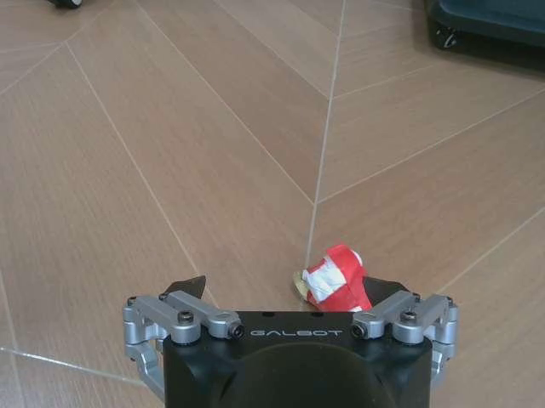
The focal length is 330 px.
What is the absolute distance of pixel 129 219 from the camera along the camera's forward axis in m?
0.317

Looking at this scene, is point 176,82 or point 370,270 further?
point 176,82

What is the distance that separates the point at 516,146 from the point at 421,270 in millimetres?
289

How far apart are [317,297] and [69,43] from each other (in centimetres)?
50.7

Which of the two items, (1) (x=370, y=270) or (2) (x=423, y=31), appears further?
(2) (x=423, y=31)

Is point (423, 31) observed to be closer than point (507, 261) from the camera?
No

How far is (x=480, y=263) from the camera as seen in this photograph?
337 mm

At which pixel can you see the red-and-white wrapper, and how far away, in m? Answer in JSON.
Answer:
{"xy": [338, 279], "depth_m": 0.257}

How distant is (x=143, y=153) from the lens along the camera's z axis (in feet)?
1.213

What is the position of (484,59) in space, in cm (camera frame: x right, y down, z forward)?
(40.1, -27.3, 61.0)

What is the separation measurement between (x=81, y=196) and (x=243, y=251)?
17.1cm

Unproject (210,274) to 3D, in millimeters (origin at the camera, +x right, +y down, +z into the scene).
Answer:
(-52, 60, 294)

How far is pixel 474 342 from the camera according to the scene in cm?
28.6

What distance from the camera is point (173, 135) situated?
39.2cm

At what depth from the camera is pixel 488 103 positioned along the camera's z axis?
525 millimetres

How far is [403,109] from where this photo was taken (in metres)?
0.484

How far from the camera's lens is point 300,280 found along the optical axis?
28.6 cm

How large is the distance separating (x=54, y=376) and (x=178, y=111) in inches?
12.10
